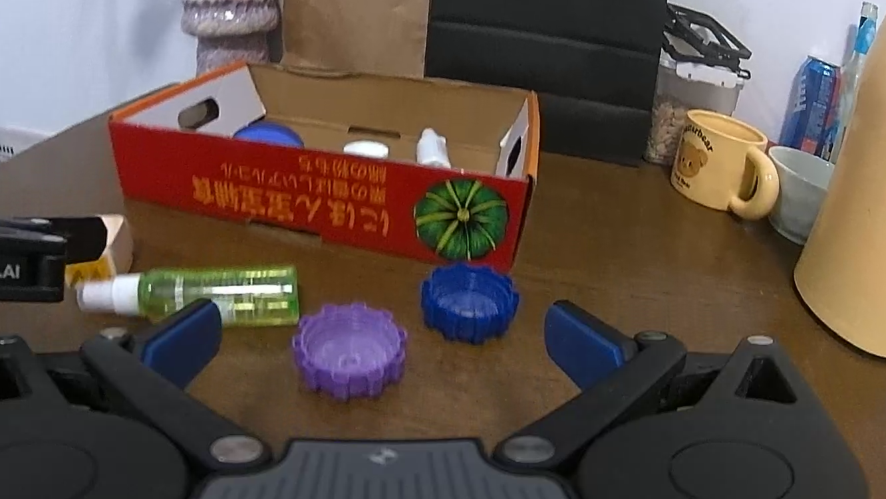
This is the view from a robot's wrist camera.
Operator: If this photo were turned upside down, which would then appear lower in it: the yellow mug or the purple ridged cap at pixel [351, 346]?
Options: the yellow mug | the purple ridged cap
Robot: the yellow mug
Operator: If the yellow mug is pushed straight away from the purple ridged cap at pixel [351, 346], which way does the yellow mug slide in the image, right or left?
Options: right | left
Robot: right
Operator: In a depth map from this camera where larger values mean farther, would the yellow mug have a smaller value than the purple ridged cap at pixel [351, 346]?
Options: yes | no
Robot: no
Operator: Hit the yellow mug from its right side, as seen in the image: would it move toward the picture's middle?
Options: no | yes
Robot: yes
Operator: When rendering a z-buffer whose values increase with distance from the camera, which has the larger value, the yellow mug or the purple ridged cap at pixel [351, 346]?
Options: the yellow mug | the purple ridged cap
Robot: the yellow mug
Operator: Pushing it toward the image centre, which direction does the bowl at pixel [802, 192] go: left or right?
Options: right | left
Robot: left
